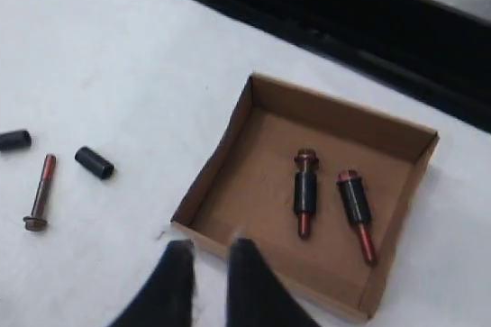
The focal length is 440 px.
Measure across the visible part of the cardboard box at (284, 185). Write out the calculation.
Real span ≈ 15.2 cm
Endpoints: (209, 158), (402, 228)
Span in pixels = √((402 - 209)² + (228 - 158)²) = 205 px
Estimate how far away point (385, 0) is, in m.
0.384
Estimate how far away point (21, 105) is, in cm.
43.7
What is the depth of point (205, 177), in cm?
36.4
